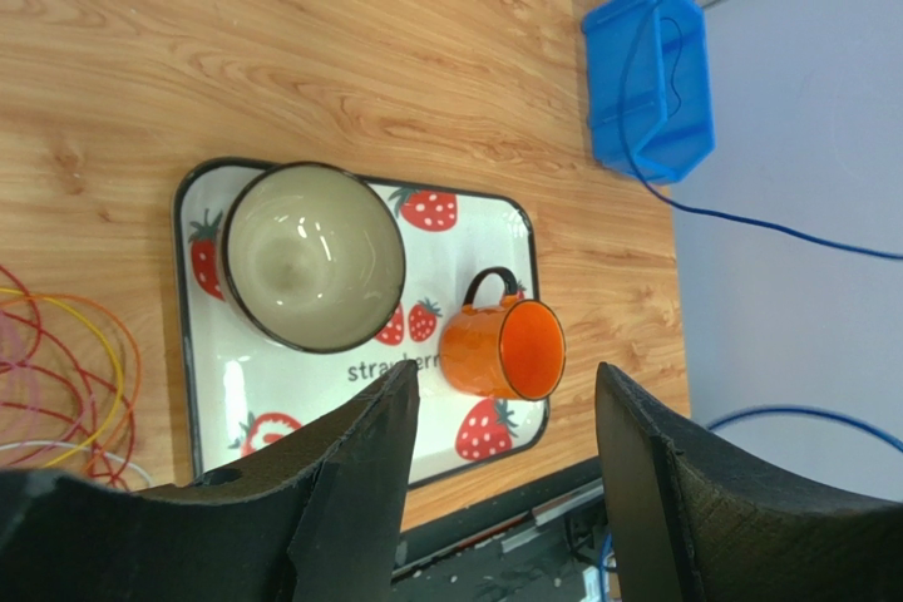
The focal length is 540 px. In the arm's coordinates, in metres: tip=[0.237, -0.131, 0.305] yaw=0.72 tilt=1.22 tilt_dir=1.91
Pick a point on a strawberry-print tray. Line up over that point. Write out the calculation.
Strawberry-print tray: at (266, 388)
Going straight down, the gripper lands at: (193, 386)
Offset right in the picture ≈ 0.052 m
Offset up in the picture ≈ 0.001 m
Picture right, in the arm's axes = (cos(yaw), sin(yaw)) = (cos(0.72), sin(0.72)) = (0.752, 0.659)
Picture up, in the arm's axes = (-sin(yaw), cos(yaw)) = (-0.659, 0.752)
Move = offset right · picture right + offset up · picture up = 0.052 · (0.752, 0.659) + 0.001 · (-0.659, 0.752) = (0.038, 0.035) m
New position = tip + move = (0.237, -0.131) + (0.038, 0.035) = (0.275, -0.096) m
Distance to move = √(0.038² + 0.035²) = 0.052 m
Lined up before the move (within 0.02 m)? 0.052 ≥ 0.02, so no
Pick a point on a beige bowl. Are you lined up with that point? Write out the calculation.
Beige bowl: at (310, 257)
Going straight down, the gripper lands at: (193, 386)
Offset right in the picture ≈ 0.071 m
Offset up in the picture ≈ 0.100 m
Picture right, in the arm's axes = (cos(yaw), sin(yaw)) = (cos(0.72), sin(0.72)) = (0.752, 0.659)
Picture up, in the arm's axes = (-sin(yaw), cos(yaw)) = (-0.659, 0.752)
Move = offset right · picture right + offset up · picture up = 0.071 · (0.752, 0.659) + 0.100 · (-0.659, 0.752) = (-0.013, 0.122) m
New position = tip + move = (0.237, -0.131) + (-0.013, 0.122) = (0.224, -0.009) m
Distance to move = √((-0.013)² + 0.122²) = 0.123 m
Lined up (within 0.02 m)? 0.123 ≥ 0.02, so no
